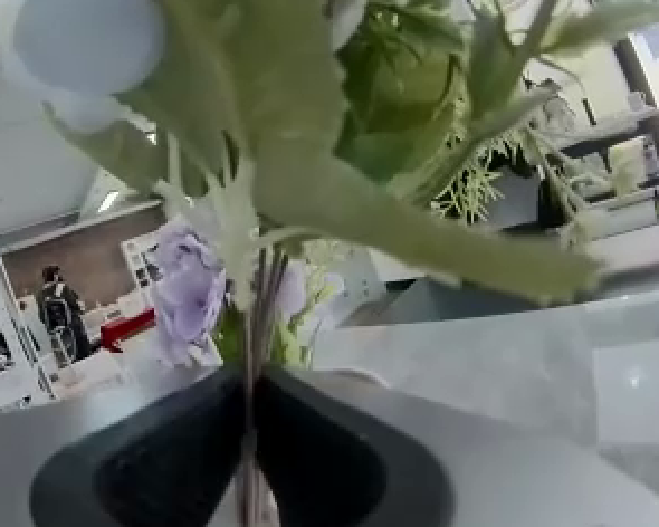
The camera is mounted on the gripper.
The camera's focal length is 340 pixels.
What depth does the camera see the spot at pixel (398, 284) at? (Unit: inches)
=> About 133.4 inches
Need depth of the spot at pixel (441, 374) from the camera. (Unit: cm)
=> About 50.3 centimeters
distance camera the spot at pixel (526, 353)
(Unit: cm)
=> About 46.5 centimeters
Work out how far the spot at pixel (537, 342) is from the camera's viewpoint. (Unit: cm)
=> About 47.7 centimeters
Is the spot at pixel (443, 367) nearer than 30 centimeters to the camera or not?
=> No
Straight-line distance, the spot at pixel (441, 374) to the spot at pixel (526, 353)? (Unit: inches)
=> About 4.8 inches
